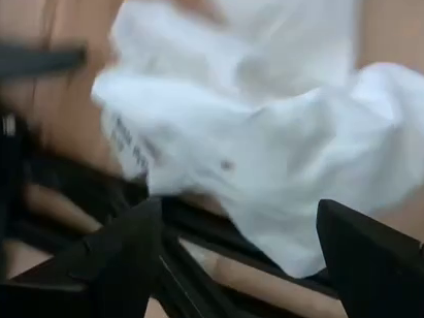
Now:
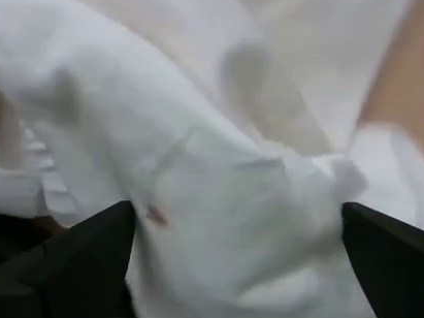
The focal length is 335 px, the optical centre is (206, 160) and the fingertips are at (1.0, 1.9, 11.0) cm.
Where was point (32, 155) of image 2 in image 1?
[166, 158]
